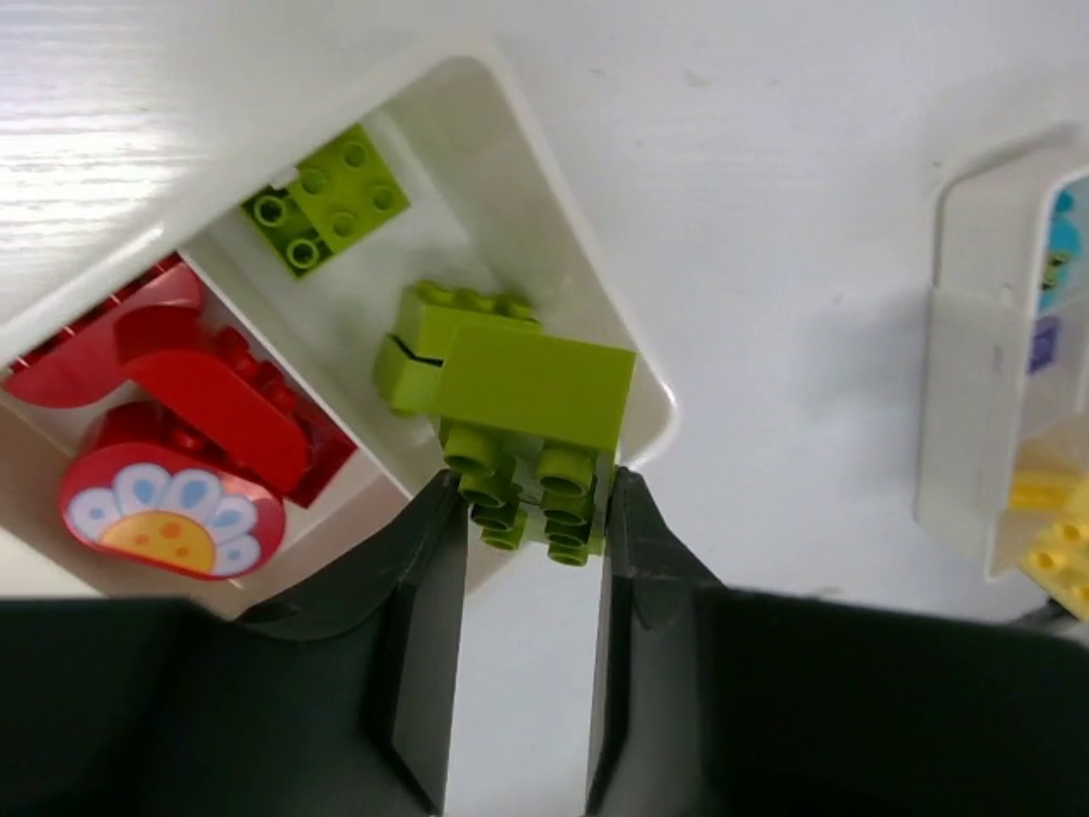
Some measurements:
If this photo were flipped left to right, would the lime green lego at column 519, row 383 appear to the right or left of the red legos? Left
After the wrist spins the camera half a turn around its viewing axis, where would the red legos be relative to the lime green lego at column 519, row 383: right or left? Right
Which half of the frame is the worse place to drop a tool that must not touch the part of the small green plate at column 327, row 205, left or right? Left
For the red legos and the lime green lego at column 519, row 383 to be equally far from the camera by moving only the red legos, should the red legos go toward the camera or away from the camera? Toward the camera
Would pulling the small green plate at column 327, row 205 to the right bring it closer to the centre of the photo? Yes
